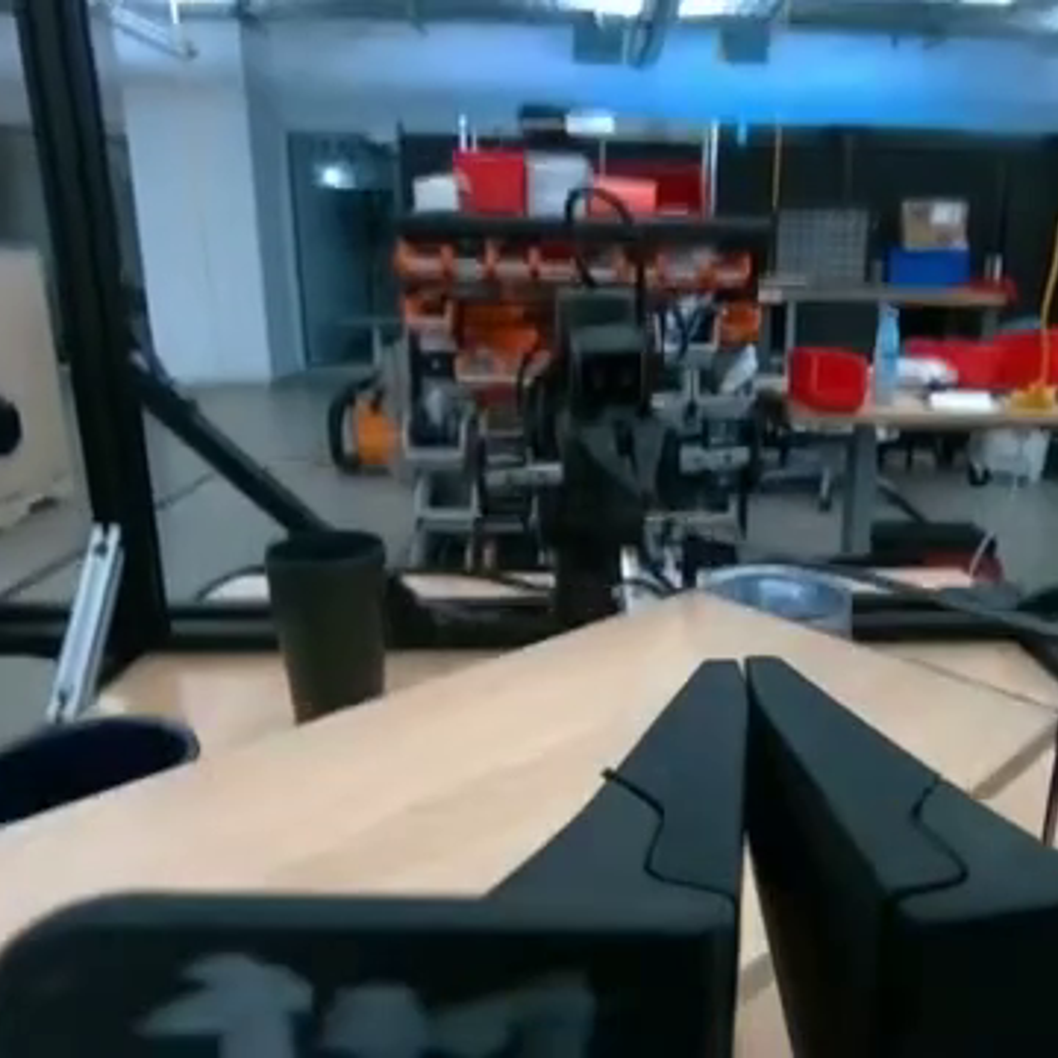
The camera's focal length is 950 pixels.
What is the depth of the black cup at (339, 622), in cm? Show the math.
Real span ≈ 6.5 cm
Opposite edges: (277, 631), (382, 617)
Span in pixels = sqrt((382 - 277)^2 + (631 - 617)^2) = 106 px
Distance = focal length * real span / span in pixels = 950 * 6.5 / 106 = 58.3 cm
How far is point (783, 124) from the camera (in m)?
4.711
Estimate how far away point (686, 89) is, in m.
4.800
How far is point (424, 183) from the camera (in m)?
2.333
